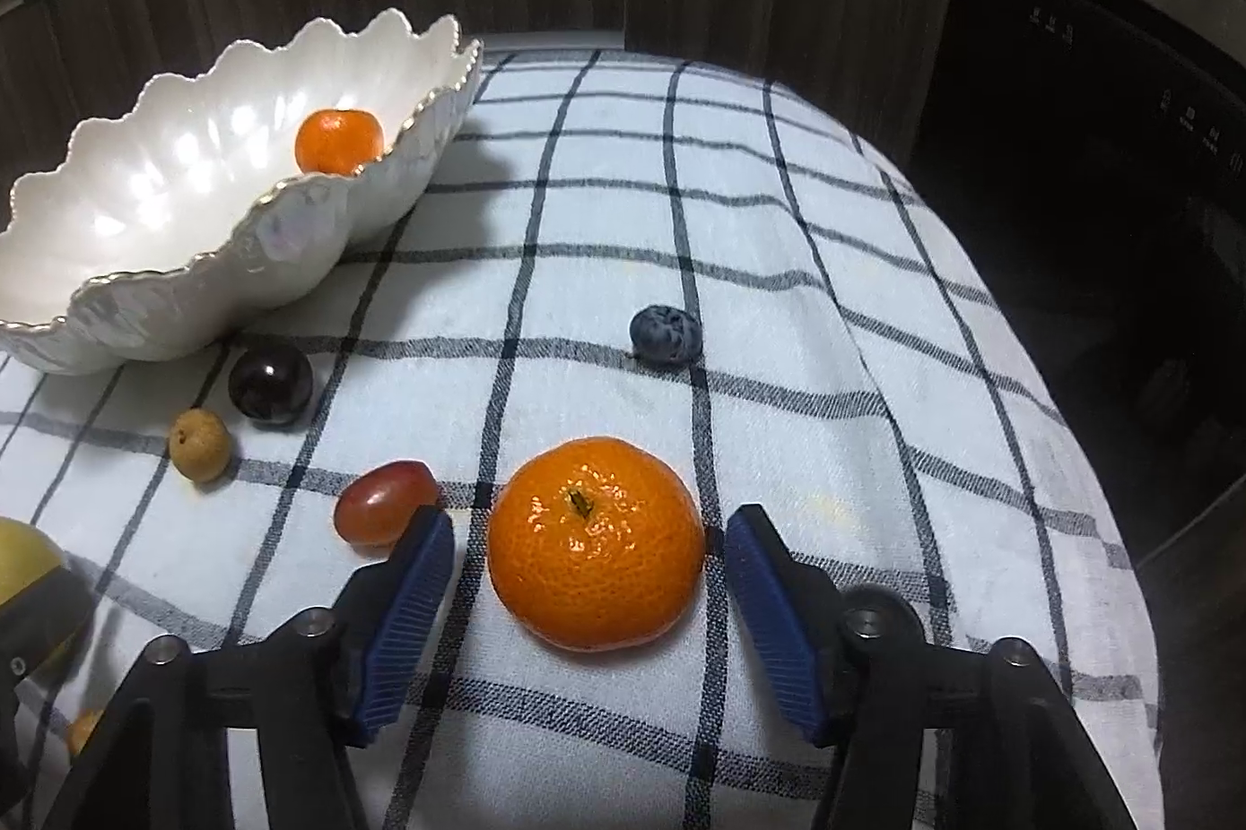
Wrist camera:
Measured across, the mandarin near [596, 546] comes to 0.04 metres.
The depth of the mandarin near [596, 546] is 0.10 metres.
